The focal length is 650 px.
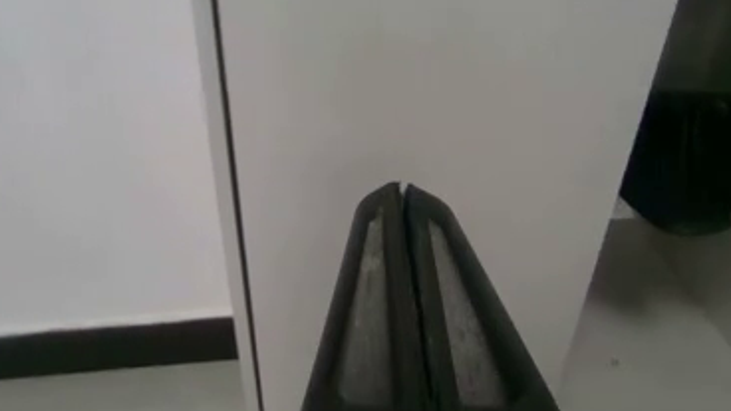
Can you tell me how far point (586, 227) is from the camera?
0.424 meters

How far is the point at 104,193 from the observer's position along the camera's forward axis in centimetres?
62.8

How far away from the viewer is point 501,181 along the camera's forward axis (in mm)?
391

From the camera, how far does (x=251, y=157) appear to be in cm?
35.2

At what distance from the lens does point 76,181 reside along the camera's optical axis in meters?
0.616

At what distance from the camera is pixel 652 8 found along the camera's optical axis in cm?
34.9

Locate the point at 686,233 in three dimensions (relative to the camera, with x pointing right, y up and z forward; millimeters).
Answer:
(233, -21, 476)

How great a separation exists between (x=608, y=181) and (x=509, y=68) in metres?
0.110

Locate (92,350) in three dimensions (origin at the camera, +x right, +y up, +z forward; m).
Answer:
(-0.312, -0.166, 0.721)

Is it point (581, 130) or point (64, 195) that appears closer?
point (581, 130)

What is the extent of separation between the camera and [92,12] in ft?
1.750

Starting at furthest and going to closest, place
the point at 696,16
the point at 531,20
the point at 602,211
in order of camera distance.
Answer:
the point at 696,16 → the point at 602,211 → the point at 531,20

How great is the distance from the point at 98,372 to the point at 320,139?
530mm

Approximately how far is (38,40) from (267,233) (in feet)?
1.005

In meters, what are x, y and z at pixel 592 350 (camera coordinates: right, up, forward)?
(0.225, -0.145, 0.643)

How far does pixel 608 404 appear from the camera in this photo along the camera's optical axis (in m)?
0.596

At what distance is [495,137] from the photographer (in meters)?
0.374

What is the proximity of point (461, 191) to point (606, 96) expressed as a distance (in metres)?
0.097

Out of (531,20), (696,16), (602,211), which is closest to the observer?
(531,20)

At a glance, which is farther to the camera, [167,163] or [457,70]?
[167,163]

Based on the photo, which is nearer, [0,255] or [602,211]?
[602,211]

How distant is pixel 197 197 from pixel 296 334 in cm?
26.8

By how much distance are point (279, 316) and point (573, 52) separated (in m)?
0.238
